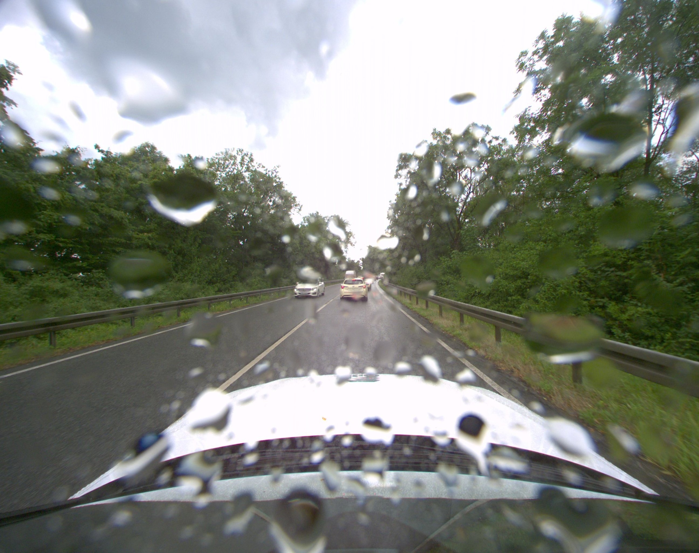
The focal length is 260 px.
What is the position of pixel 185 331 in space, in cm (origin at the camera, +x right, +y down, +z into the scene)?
(-491, 161, 758)

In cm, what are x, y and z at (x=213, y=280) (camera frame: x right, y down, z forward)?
(-980, 36, 1820)

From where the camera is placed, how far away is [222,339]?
6473 millimetres

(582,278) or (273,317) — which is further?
(273,317)

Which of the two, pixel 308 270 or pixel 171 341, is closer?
pixel 171 341

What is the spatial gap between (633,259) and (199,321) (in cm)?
1276

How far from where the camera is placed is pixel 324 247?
52.0 m

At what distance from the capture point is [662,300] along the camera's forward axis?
17.3 ft

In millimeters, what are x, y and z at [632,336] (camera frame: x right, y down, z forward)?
(6246, 1358, 5868)

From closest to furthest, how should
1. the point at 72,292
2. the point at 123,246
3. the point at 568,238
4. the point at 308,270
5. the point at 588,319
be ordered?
the point at 588,319 < the point at 568,238 < the point at 72,292 < the point at 123,246 < the point at 308,270

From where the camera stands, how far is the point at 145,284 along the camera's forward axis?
13061 millimetres

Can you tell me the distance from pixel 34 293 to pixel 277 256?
24279 mm

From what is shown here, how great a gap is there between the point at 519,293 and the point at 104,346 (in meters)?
11.5

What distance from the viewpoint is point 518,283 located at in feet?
24.8

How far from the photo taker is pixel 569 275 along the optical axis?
6.14 metres

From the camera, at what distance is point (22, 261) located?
799cm

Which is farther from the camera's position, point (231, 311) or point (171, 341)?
point (231, 311)

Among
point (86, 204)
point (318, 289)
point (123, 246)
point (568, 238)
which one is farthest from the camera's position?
point (318, 289)

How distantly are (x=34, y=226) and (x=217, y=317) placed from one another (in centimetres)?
627

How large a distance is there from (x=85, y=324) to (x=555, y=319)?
11.5 metres

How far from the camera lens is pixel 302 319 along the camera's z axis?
31.2ft

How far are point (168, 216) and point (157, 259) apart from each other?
4.13m

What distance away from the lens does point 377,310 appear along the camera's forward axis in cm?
1151
